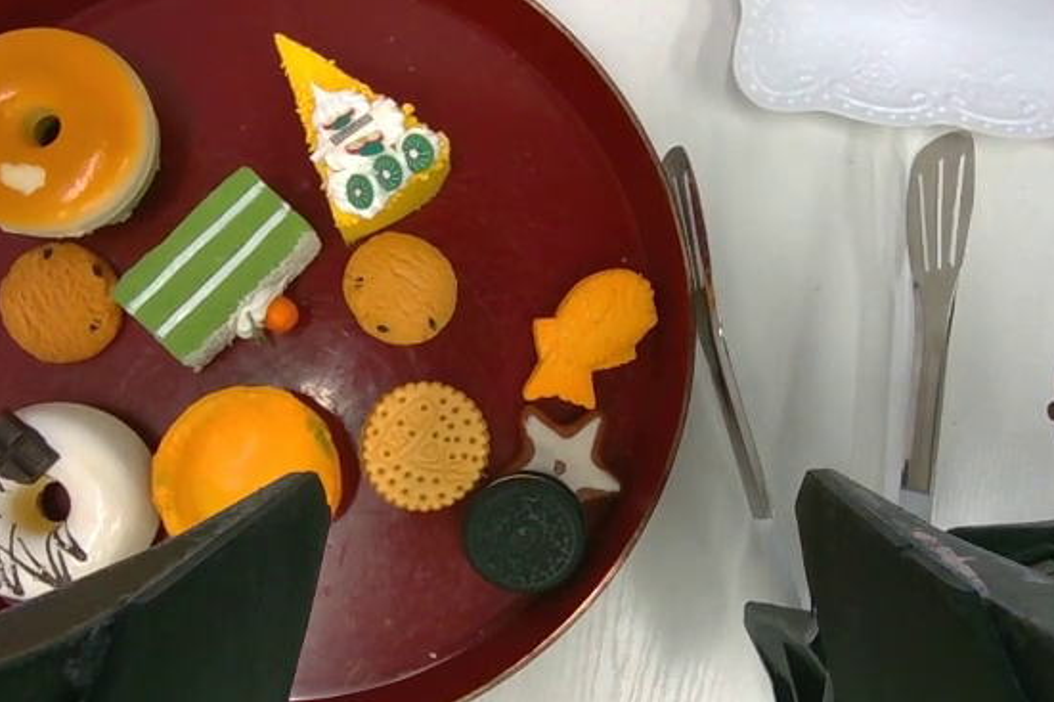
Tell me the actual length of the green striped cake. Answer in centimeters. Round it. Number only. 6
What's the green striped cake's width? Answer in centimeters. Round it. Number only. 4
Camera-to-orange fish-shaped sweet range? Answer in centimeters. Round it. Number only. 31
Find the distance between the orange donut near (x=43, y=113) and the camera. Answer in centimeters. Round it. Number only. 27
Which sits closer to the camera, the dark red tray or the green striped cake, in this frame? green striped cake
